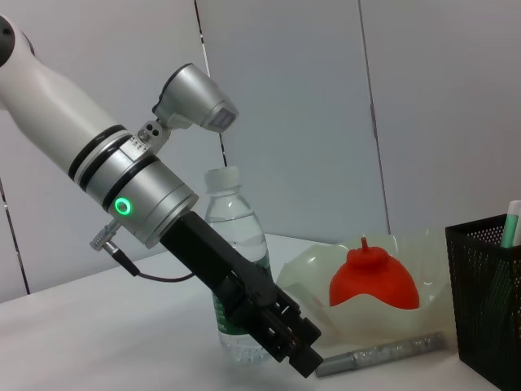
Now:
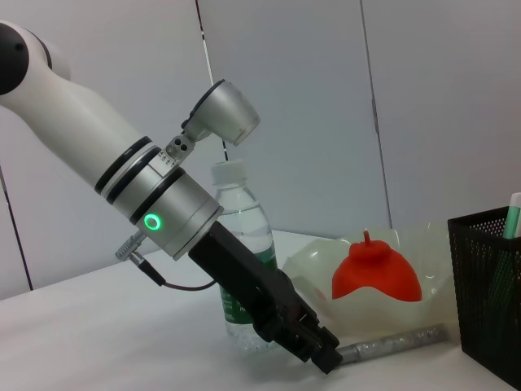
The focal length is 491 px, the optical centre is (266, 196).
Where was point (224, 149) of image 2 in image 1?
[222, 153]
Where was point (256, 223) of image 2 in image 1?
[250, 232]
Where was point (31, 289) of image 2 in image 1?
[28, 293]
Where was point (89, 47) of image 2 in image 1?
[87, 51]
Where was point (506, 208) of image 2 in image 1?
[504, 215]
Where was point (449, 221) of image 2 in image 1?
[447, 228]
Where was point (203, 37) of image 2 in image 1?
[202, 40]
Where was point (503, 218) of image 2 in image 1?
[501, 226]
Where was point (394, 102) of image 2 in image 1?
[392, 107]
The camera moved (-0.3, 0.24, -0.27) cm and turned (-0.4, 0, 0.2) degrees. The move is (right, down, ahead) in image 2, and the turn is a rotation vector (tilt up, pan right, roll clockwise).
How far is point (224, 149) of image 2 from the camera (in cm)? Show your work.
Same point in image 1: (222, 153)
Lens distortion: small
With the camera's turn undone = (222, 153) rotated by (0.4, 0, -0.2) degrees = (222, 150)
Shift in x = 222 - 224 = -2 px, too small to triangulate
Estimated depth ≈ 101.5 cm
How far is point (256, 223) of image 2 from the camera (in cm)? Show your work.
Same point in image 1: (250, 232)
Lens distortion: small
With the camera's turn undone = (250, 232) rotated by (0.4, 0, -0.2) degrees = (250, 229)
Shift in x = 250 - 256 = -6 px, too small to triangulate
Estimated depth ≈ 44.9 cm
